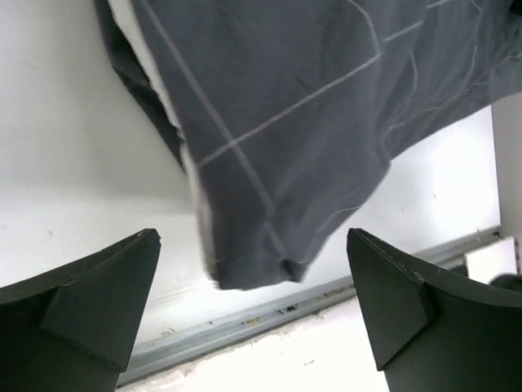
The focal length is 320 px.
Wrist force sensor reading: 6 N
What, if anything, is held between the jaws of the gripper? Nothing appears to be held
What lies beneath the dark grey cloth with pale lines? A white surface
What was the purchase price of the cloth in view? The purchase price of the cloth cannot be determined from the photo.
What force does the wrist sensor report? 6 N
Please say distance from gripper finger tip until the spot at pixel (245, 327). roughly 240 millimetres
